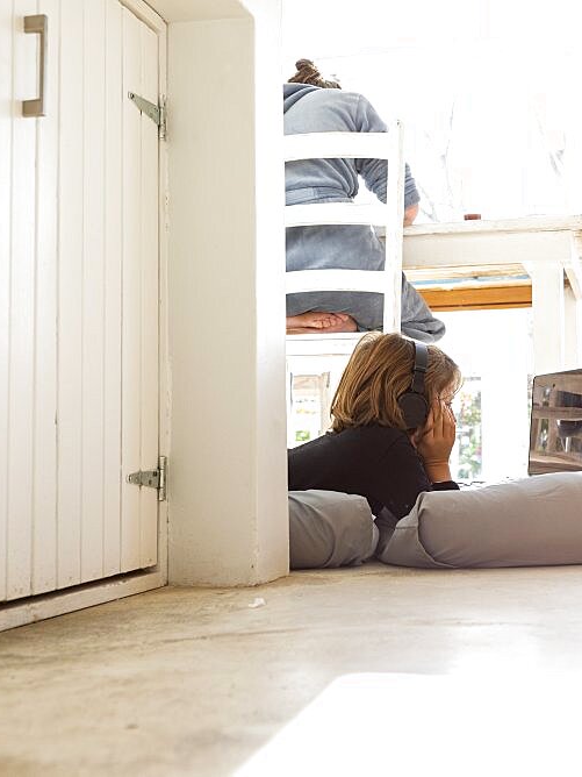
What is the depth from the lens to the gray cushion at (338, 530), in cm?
201.0
